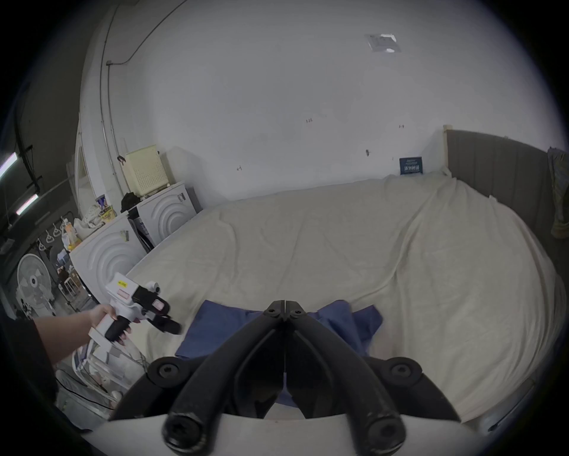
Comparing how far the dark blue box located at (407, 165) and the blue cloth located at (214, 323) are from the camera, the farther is the dark blue box.
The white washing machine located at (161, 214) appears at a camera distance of 116.2 centimetres.
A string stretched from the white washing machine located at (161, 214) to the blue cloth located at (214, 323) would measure 122.9 centimetres.
